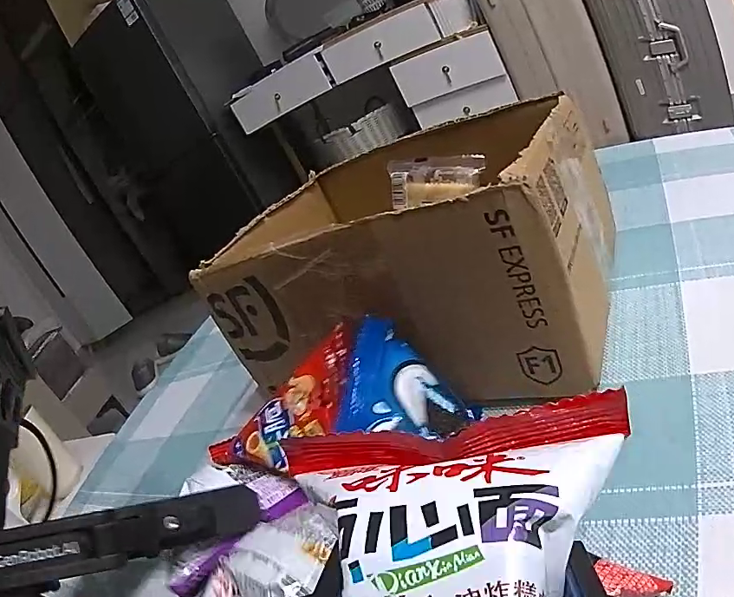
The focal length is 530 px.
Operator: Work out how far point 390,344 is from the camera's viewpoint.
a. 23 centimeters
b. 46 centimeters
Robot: a
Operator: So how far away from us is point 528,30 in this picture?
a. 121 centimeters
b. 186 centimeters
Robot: b
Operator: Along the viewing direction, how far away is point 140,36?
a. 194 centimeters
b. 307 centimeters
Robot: a
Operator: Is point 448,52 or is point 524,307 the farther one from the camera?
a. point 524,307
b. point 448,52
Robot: b
